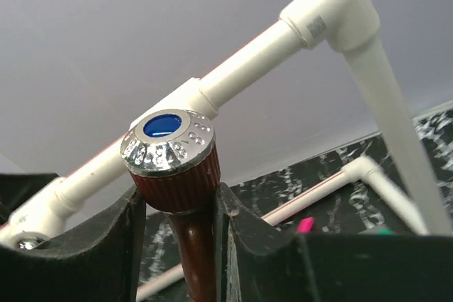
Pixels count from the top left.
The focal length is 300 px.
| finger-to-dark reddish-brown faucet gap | 3.7 cm |
